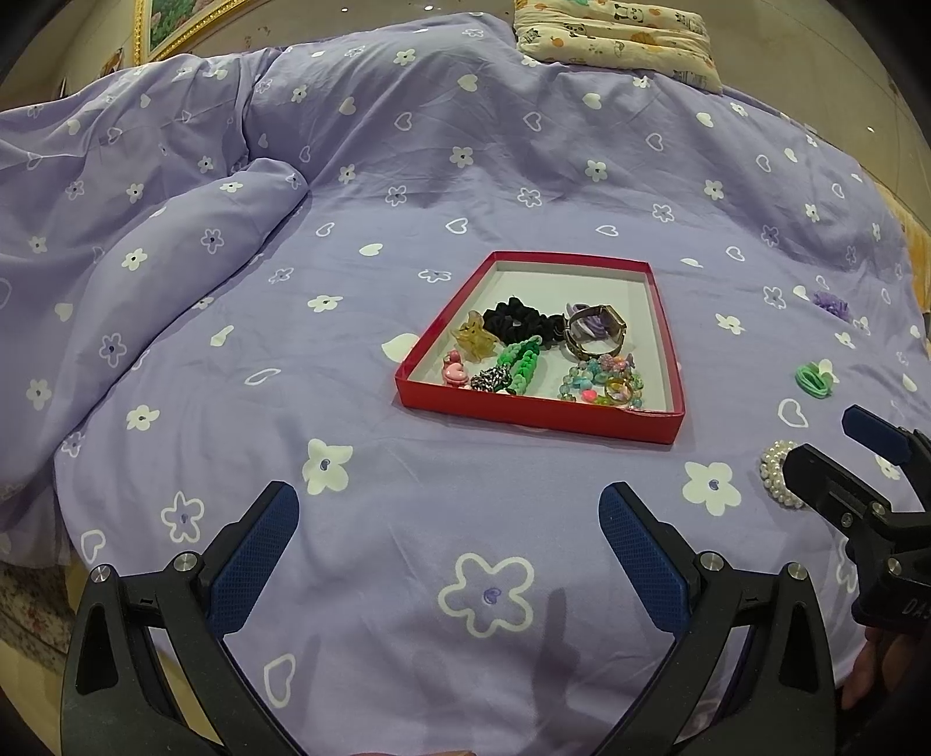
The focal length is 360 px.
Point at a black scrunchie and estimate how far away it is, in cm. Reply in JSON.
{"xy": [512, 321], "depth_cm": 33.8}
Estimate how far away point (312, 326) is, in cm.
37.9
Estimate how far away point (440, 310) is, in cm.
38.2
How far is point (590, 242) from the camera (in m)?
0.473
